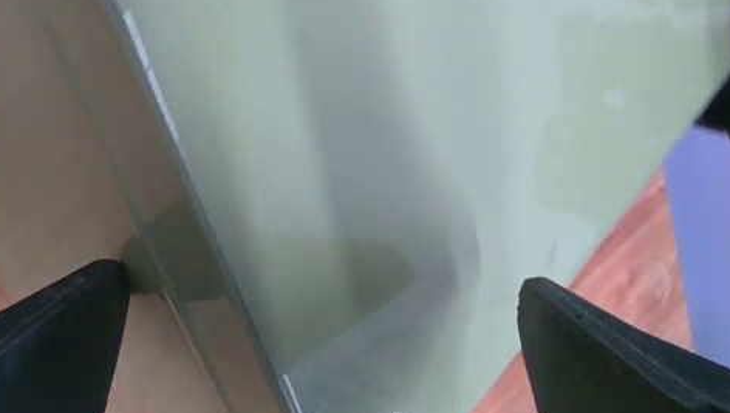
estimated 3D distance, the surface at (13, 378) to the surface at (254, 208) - 4.8 centimetres.
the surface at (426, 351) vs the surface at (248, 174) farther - The surface at (426, 351).
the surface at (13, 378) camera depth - 9.1 centimetres.
